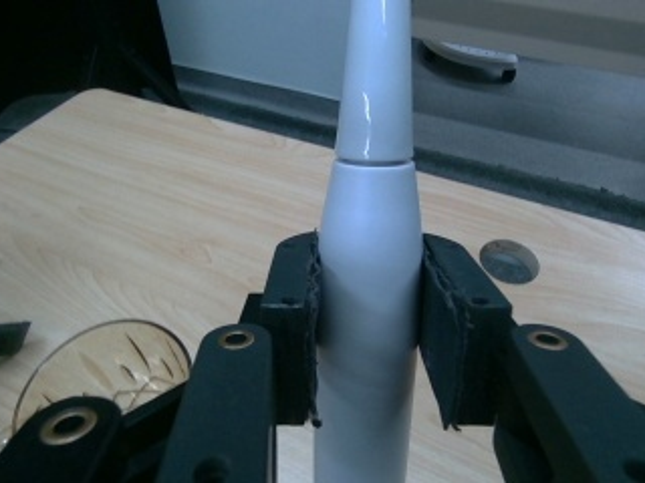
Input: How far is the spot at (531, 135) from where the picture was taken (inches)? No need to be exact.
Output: 56 inches
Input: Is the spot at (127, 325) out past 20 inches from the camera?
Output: No
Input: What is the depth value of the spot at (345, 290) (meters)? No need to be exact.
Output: 0.09 meters
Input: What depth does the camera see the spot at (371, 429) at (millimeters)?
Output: 101 millimeters
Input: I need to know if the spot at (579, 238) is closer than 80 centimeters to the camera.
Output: Yes
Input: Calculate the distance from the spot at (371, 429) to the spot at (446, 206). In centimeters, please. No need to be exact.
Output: 34 centimeters
